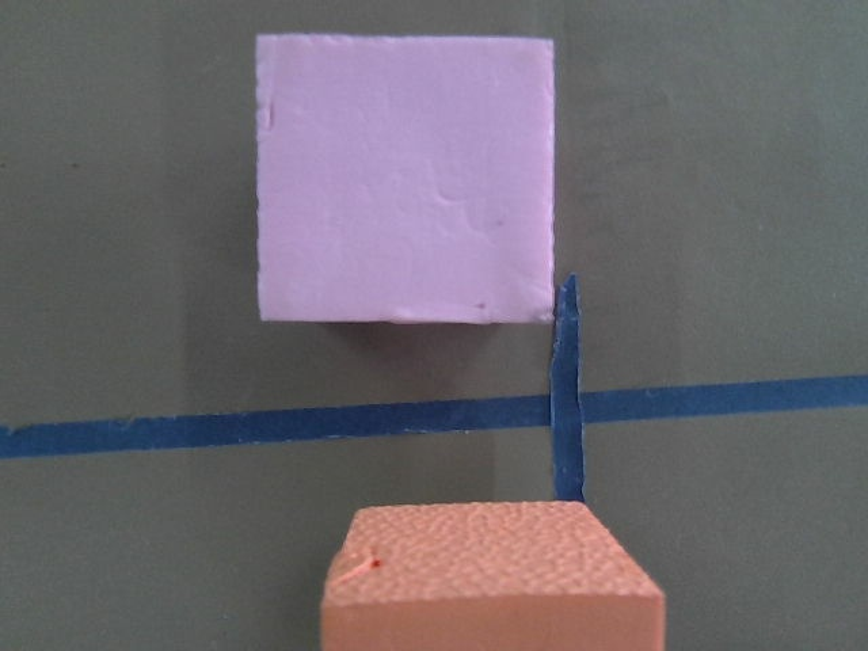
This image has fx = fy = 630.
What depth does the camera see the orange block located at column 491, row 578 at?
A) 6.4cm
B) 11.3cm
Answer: B)
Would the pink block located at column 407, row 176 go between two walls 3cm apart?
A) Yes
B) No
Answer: B)
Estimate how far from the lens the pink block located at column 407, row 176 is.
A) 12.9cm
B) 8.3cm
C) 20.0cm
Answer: A)
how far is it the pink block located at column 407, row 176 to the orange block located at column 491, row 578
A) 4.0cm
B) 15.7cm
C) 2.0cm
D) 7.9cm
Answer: D)
